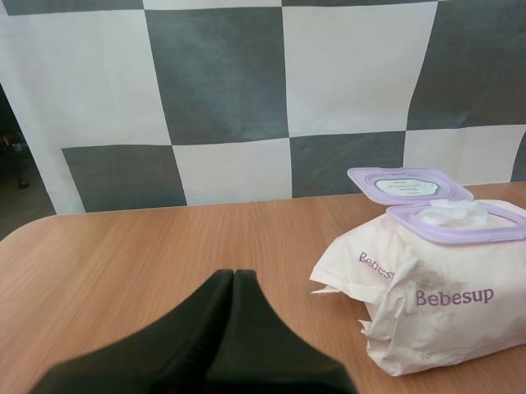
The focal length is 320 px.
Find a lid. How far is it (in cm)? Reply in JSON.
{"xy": [389, 186], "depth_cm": 30.5}
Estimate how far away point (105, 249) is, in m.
0.395
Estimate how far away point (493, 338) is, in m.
0.222
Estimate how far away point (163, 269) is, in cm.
35.6
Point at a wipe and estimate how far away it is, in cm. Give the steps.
Pixel: (446, 305)
Opposite edges: (418, 235), (418, 370)
Apparent size = 370 - 235 = 135 px
Physical size: about 9.2 cm
Depth = focal length * physical size / apparent size = 320 * 9.2 / 135 = 21.8 cm
